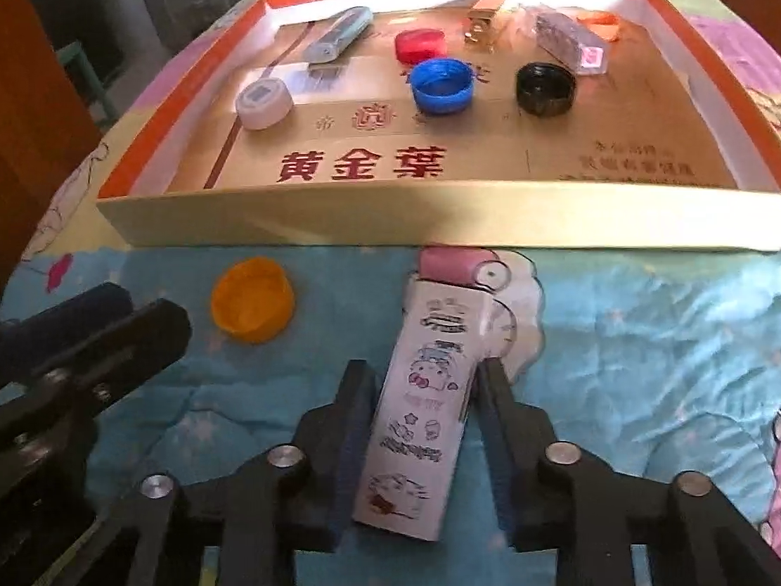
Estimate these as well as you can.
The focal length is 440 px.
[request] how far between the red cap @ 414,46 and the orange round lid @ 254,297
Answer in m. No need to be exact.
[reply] 0.16 m
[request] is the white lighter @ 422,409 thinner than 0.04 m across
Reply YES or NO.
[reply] YES
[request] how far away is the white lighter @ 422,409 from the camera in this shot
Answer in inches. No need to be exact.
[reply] 5 in
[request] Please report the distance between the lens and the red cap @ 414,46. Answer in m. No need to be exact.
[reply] 0.22 m
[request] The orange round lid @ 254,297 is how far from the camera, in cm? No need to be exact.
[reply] 14 cm
